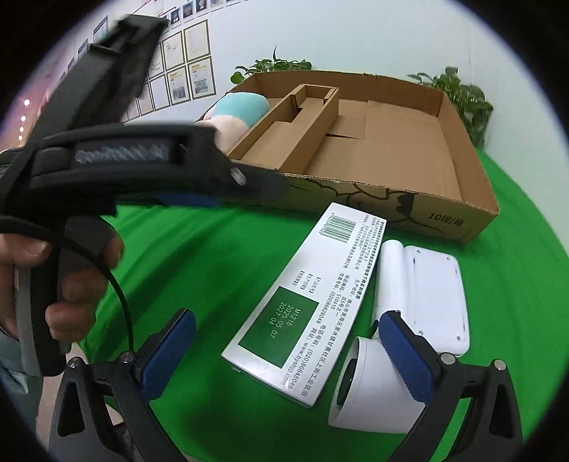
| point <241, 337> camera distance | 12.6 cm |
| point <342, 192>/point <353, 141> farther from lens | Point <353, 141> |
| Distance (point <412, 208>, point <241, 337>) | 17.9 cm |
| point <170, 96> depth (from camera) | 122.1 cm |
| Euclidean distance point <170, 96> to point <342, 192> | 177.4 cm |
